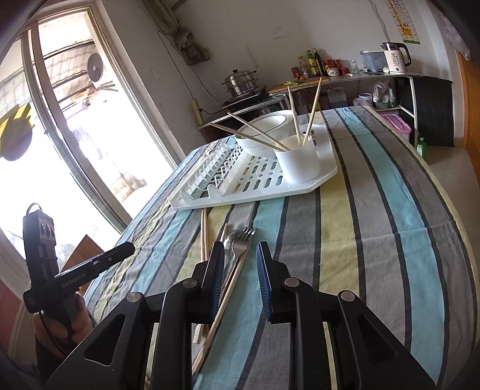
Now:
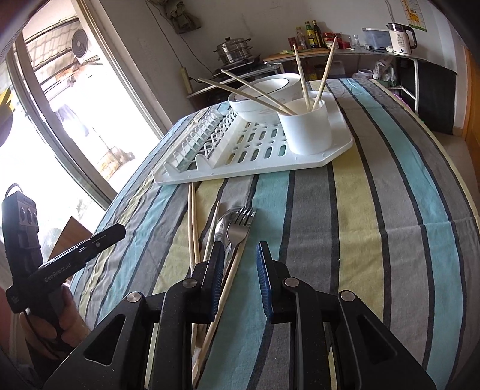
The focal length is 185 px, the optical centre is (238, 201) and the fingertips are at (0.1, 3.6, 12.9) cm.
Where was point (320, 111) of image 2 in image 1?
[307, 146]
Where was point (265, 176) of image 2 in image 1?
[264, 202]
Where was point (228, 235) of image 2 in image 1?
[233, 248]
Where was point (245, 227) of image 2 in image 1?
[246, 242]
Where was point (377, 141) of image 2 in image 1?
[361, 166]
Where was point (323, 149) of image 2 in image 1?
[312, 178]
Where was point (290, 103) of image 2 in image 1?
[285, 140]
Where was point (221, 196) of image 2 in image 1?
[228, 219]
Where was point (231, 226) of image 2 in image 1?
[235, 241]
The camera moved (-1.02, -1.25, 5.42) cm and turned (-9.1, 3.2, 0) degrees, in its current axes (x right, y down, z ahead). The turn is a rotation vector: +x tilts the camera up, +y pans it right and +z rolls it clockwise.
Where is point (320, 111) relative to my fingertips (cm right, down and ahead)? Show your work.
Same point in image 1: (307, 146)
Lens distortion: too large to triangulate
Depth ≈ 18.9 cm
Right of the camera ≈ 9.9 cm
Down from the camera ≈ -10.9 cm
From the fingertips = (right, down, depth) − fingertips = (9.9, -10.9, 18.9) − (0.1, 3.6, 12.9) = (9.8, -14.5, 6.0) cm
If I closed now, would that point be between the fingertips? no
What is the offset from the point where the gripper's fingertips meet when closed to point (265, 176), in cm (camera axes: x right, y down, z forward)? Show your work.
Same point in image 1: (264, 202)
Lens distortion: small
Without the rotation = (264, 202) rotated by (9.1, -3.2, 0) degrees = (254, 172)
Disparity in x = 254 − 265 = -11 px
Pixels from centre = 254 − 238 = 16 px
Depth = (focal length × move right − pixels from centre × move ahead) / disparity = (185 × (-1.02) − 16 × 5.42) / (-11) = (-188.7 − 86.72) / (-11) = -275.42 / (-11) = 25.0 cm
Right of the camera = (x − centre x) × depth / focal length = (265 − 238) × 25.0 / 185 = 3.6 cm
Down from the camera = (y − centre y) × depth / focal length = (176 − 201) × 25.0 / 185 = -3.4 cm
From the fingertips = (right, down, depth) − fingertips = (3.6, -3.4, 25.0) − (0.1, 3.6, 12.9) = (3.5, -7.0, 12.1) cm
If I closed now, would that point be between the fingertips? no
